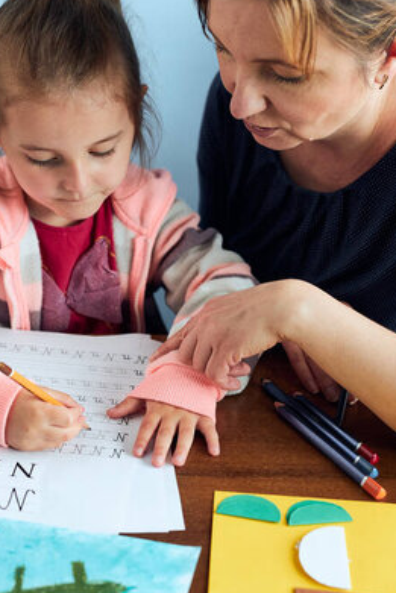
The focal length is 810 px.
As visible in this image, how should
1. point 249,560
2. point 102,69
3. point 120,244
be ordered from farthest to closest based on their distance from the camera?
point 120,244 > point 102,69 > point 249,560

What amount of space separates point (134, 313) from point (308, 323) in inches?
13.4

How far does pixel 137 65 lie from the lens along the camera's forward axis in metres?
0.93

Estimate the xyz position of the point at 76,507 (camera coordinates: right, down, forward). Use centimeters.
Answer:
(-10, 17, 64)

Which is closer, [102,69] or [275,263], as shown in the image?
[102,69]

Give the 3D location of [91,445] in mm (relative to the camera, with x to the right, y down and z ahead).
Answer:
(-96, 134, 724)

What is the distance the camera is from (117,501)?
0.65 meters

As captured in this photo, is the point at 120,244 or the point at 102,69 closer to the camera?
the point at 102,69

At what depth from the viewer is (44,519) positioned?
62 centimetres

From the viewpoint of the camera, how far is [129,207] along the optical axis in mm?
1025

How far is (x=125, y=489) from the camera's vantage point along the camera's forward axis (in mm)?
663

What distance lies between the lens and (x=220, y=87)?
1121 mm

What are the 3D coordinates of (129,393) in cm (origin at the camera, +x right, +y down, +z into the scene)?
(-7, 10, 80)

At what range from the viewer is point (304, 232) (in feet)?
3.47

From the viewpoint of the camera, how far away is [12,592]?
532mm

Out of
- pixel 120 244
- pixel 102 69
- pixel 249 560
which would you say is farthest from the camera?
pixel 120 244

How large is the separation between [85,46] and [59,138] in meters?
0.11

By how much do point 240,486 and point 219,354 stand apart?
150mm

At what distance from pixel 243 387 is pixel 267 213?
13.5 inches

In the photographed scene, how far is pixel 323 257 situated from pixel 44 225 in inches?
14.2

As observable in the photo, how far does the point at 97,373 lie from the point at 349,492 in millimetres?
294

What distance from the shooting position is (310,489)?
0.69m

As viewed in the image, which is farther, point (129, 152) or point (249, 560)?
point (129, 152)
